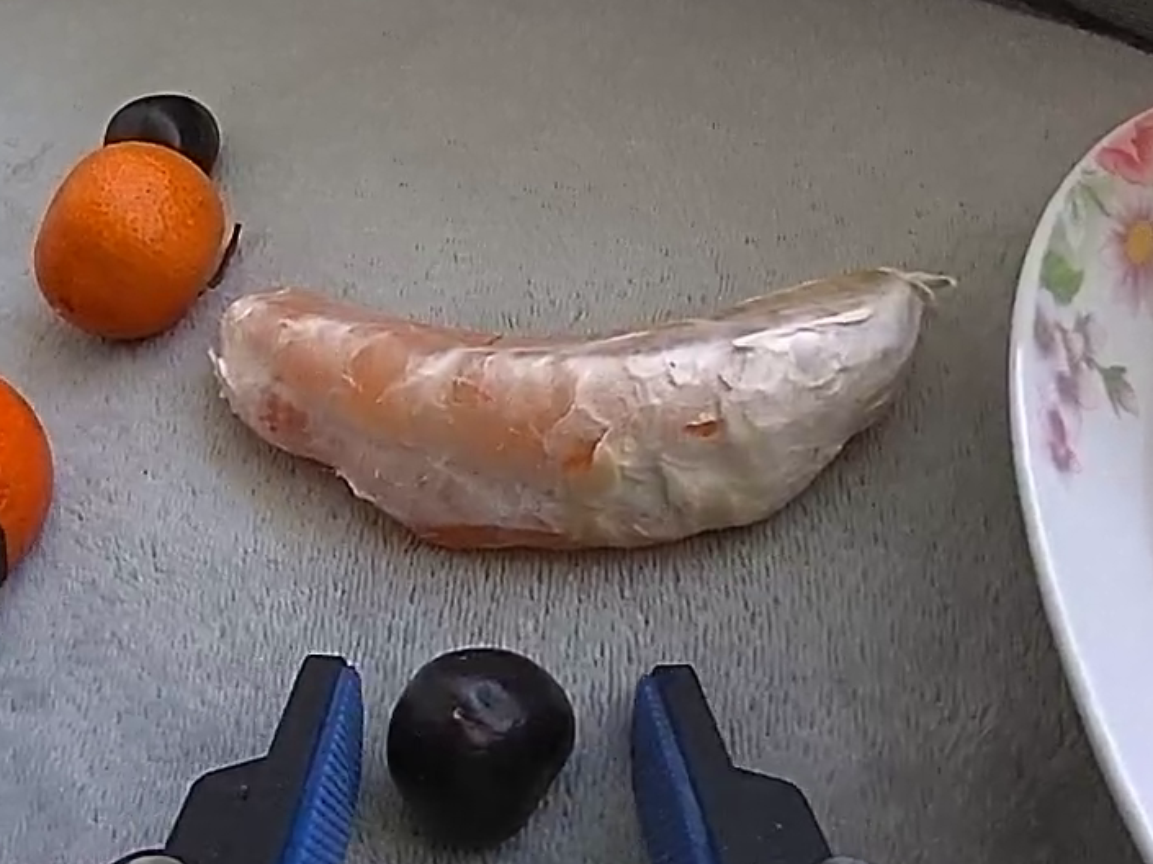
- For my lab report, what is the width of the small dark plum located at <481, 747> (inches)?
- About 0.8 in.
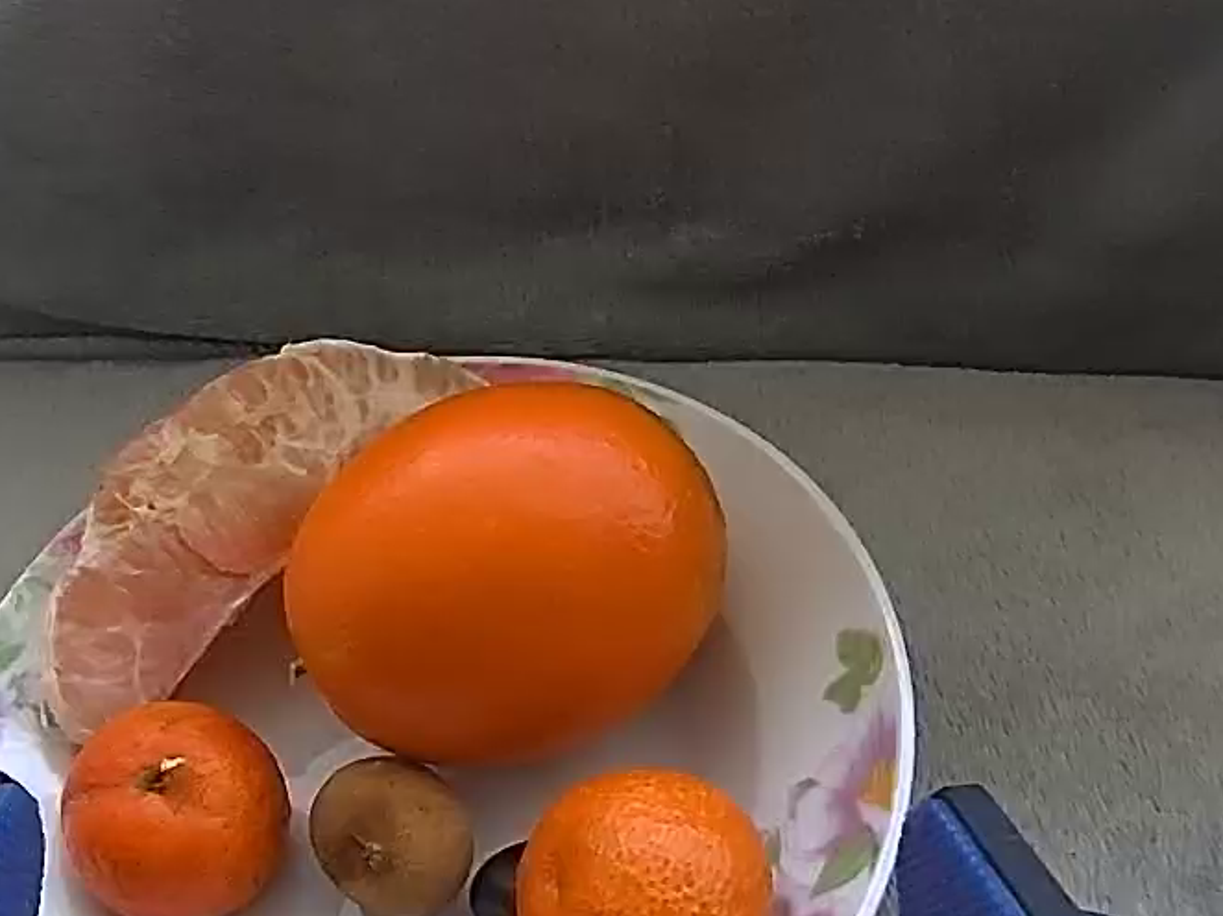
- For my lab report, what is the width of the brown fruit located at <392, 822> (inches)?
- About 1.2 in.
